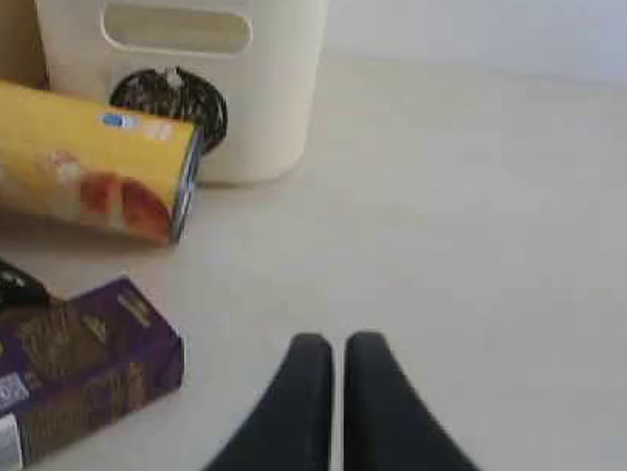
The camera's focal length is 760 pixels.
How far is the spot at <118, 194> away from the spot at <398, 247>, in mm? 164 mm.
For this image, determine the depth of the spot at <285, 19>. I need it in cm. 42.0 cm.
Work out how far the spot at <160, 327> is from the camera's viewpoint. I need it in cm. 34.3 cm.
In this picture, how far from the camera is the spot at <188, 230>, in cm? 44.9 cm.
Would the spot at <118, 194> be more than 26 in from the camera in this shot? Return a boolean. False
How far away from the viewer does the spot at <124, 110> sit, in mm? 414 mm.
